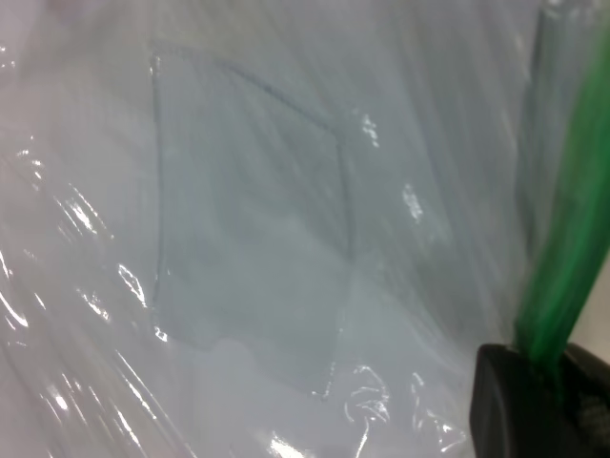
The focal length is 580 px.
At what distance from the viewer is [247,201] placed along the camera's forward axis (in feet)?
0.685

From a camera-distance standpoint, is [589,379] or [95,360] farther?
[95,360]

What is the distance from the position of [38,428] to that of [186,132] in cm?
12.4

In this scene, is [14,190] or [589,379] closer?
[589,379]

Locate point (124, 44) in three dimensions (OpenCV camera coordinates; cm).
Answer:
(-6.6, -7.1, 22.0)

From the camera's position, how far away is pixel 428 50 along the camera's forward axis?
0.195 meters

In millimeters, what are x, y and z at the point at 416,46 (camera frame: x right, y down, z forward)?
(39, -63, 196)

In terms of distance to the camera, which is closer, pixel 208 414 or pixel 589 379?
pixel 589 379

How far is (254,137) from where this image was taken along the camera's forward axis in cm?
20.7

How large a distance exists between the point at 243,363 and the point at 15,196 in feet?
0.362

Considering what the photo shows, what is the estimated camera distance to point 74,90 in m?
0.223

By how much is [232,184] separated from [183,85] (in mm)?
42

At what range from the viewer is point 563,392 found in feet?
0.350

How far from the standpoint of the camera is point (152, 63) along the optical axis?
8.57 inches

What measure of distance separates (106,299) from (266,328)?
6.4cm

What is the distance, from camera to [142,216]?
218 millimetres

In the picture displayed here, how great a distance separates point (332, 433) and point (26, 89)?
173 millimetres

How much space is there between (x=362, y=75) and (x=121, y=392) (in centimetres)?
14.3

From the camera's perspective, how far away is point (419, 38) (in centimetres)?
19.6

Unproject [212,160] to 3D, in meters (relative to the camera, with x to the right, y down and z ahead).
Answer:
(-0.032, -0.027, 0.212)

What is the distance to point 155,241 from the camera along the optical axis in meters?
0.217
